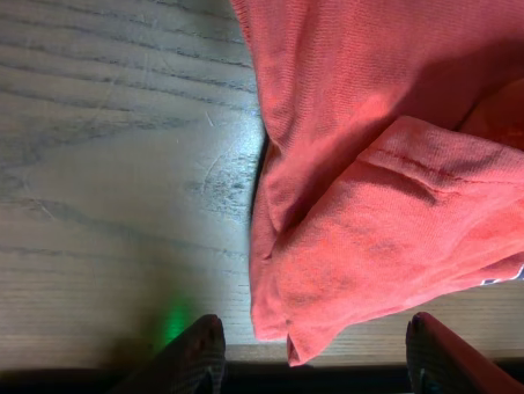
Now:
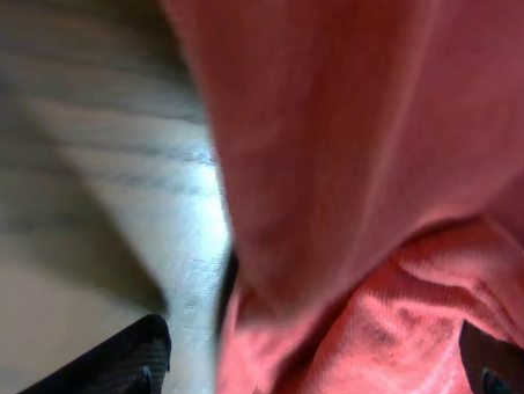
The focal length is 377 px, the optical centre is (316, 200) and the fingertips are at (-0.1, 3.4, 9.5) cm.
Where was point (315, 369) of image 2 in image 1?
[305, 223]
